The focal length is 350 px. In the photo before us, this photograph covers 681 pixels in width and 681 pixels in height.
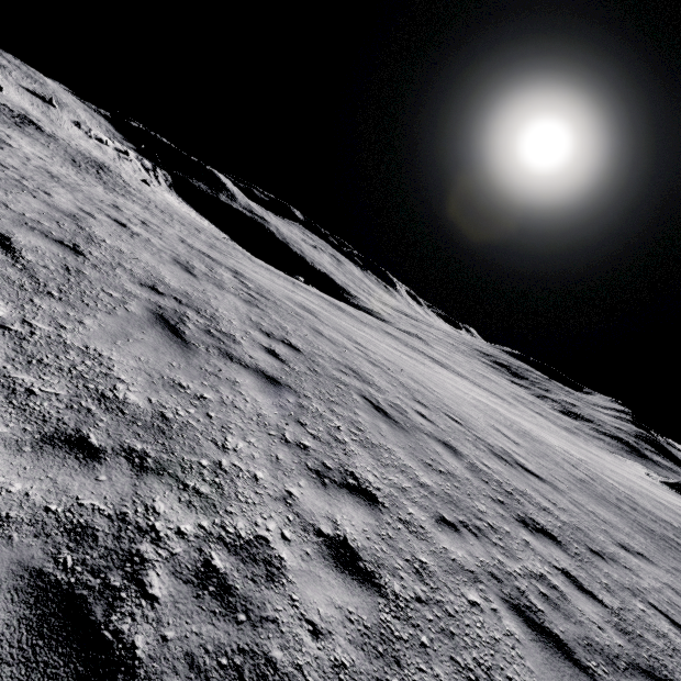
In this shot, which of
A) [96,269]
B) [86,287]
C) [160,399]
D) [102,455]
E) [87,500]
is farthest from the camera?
[96,269]

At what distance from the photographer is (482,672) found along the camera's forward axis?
106 inches

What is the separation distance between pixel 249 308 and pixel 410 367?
360 inches

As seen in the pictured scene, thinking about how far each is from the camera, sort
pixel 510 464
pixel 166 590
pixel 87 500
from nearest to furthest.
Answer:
1. pixel 166 590
2. pixel 87 500
3. pixel 510 464

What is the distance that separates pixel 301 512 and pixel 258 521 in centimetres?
49

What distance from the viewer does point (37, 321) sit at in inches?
141

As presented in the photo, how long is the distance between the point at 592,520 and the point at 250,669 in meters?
9.45

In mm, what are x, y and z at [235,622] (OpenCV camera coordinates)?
(-625, 1680, 2064)

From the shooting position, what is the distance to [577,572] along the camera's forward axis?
206 inches

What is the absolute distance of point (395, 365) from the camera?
44.2ft

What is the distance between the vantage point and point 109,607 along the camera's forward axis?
1791 millimetres

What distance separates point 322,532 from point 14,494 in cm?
221

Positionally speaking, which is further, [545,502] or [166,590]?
[545,502]

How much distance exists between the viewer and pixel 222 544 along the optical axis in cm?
247

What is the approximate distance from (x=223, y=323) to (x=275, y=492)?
13.2ft

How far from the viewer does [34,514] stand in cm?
198

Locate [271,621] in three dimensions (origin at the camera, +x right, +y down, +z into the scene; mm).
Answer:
(-433, 1771, 2185)

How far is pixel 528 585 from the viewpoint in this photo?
4.19 meters

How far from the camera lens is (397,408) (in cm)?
784

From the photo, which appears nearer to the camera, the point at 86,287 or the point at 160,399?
the point at 160,399

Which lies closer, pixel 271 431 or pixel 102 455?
pixel 102 455

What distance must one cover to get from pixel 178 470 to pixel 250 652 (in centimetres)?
140

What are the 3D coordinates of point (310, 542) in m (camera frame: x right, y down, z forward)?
(-0.26, 1.71, 2.95)
